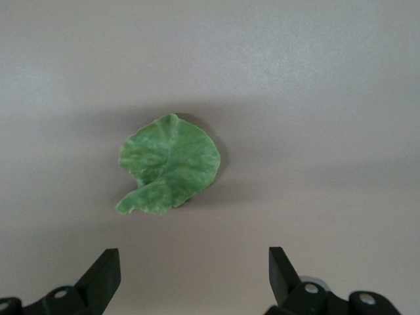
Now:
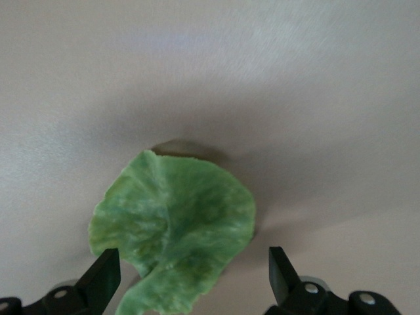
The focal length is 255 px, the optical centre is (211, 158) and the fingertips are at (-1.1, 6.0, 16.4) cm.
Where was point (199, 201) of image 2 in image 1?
[190, 152]
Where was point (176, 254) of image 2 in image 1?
[167, 177]
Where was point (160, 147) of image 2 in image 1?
[179, 115]
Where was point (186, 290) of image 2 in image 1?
[166, 200]
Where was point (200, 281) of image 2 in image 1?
[175, 198]
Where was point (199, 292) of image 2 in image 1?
[172, 204]
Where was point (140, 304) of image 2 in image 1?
[135, 202]
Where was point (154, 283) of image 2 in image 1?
[149, 190]
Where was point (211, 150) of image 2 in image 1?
[207, 125]
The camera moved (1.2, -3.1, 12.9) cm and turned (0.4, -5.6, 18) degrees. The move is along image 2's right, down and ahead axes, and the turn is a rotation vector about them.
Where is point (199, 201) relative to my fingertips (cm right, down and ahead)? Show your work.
Same point in image 1: (190, 152)
Lens distortion: small
Without the rotation = (190, 152) rotated by (-0.4, 5.6, -18) degrees = (214, 157)
Shift in y = 157 - 201 = -44 px
Pixels from centre = 157 - 158 = -1 px
Depth = (focal length * move down - pixels from centre * move ahead) / shift = (255 * (-3.1) - (-1) * 12.9) / (-44) = (-790.5 - (-12.9)) / (-44) = -777.6 / (-44) = 17.7 cm
Right of the camera = (x - centre x) * depth / focal length = (199 - 211) * 17.7 / 255 = -0.8 cm
Down from the camera = (y - centre y) * depth / focal length = (201 - 158) * 17.7 / 255 = 3.0 cm
From the fingertips = (right, down, depth) - fingertips = (-0.8, 3.0, 17.7) - (-1.1, 6.0, 16.4) = (0.3, -3.0, 1.3) cm
Would the fingertips close on that exact spot? no
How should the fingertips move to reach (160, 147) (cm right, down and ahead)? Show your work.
Same point in image 1: (179, 115)
Lens distortion: small
Without the rotation = (179, 115) rotated by (-0.4, 5.6, -18) degrees = (192, 125)
Shift in x = 192 - 160 = 32 px
Pixels from centre = 192 - 211 = -19 px
Depth = (focal length * move right - pixels from centre * move ahead) / shift = (255 * 1.2 - (-19) * 12.9) / 32 = (306 - (-245.1)) / 32 = 551.1 / 32 = 17.2 cm
Right of the camera = (x - centre x) * depth / focal length = (160 - 211) * 17.2 / 255 = -3.4 cm
Down from the camera = (y - centre y) * depth / focal length = (147 - 158) * 17.2 / 255 = -0.7 cm
From the fingertips = (right, down, depth) - fingertips = (-3.4, -0.7, 17.2) - (-1.1, 6.0, 16.4) = (-2.3, -6.7, 0.8) cm
Would the fingertips close on that exact spot? no
